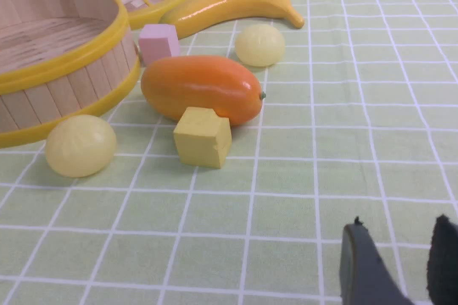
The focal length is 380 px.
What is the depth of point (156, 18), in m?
0.51
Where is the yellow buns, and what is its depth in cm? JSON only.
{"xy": [80, 145], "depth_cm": 29.4}
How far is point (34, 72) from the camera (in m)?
0.32
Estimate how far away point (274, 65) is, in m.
0.43
